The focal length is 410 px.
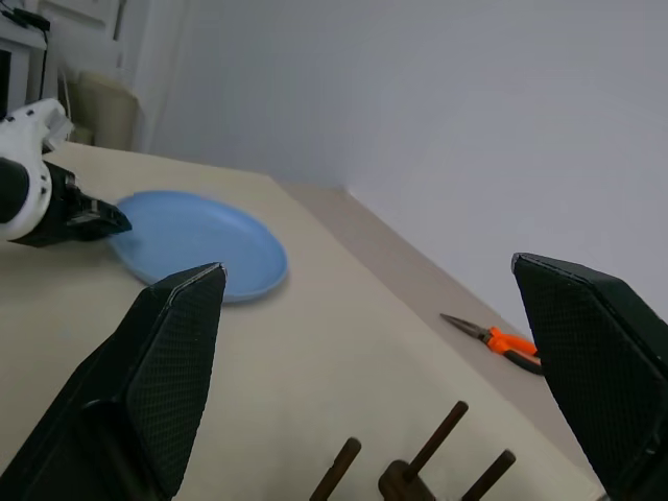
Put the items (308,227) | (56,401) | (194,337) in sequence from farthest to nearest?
1. (308,227)
2. (194,337)
3. (56,401)

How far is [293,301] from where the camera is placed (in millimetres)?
452

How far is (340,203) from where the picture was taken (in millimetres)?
819

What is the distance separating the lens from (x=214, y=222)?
0.512 metres

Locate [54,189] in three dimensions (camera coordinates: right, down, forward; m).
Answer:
(-0.211, -0.047, 0.313)

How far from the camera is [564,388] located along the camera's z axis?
0.265ft

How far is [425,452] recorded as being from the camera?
0.276 metres

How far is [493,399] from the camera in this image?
1.438ft

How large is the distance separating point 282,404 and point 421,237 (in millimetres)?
490

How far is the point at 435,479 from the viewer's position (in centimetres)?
31.5

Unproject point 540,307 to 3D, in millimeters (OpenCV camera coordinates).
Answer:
(46, 12, 90)

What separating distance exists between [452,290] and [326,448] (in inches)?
16.34

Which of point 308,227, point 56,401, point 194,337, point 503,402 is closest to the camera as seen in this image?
point 56,401

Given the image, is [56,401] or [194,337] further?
[194,337]

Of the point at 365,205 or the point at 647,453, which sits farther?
the point at 365,205

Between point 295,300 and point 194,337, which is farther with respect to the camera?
point 295,300

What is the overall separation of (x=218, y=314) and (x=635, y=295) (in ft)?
0.273

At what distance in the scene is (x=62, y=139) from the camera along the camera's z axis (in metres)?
0.359

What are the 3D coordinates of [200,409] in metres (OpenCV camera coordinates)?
(-0.026, 0.032, 0.082)

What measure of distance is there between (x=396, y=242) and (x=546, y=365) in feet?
2.182

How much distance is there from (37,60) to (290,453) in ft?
4.529

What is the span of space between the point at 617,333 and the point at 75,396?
0.272 feet

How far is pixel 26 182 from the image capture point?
0.951ft
